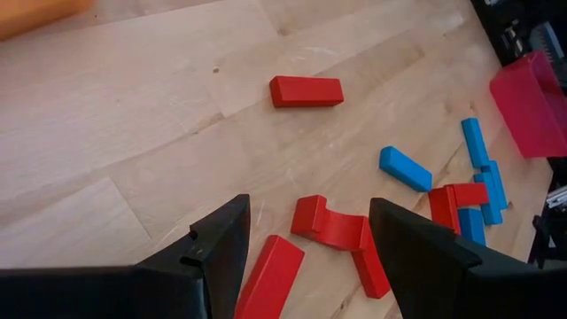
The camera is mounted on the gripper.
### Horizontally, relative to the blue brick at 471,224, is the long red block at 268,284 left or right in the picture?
left

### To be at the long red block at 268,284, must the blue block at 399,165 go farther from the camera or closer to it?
closer

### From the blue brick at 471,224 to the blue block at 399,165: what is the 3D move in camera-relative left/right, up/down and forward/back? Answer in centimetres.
left 9.9 cm, then up 7.2 cm, then back 2.6 cm

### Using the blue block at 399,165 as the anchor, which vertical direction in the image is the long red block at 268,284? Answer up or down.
down

